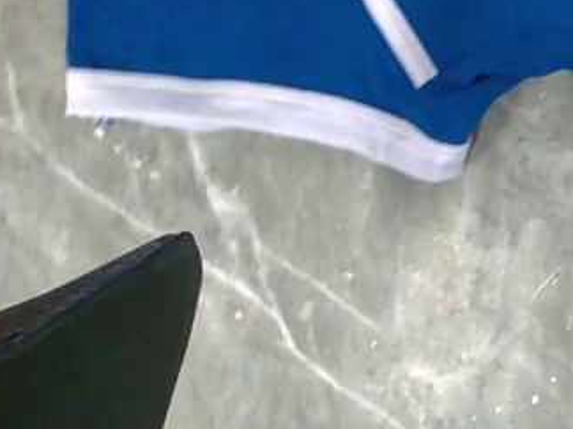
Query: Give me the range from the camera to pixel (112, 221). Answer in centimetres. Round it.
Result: 34 cm.
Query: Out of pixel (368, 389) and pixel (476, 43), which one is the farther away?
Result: Pixel (368, 389).
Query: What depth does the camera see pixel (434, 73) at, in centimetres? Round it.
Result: 28 cm.
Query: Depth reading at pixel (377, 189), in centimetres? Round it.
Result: 30 cm.
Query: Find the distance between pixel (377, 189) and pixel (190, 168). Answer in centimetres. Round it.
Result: 8 cm.
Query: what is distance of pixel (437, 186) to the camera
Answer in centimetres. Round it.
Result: 30 cm.
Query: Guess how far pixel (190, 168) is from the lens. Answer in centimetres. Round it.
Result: 33 cm.
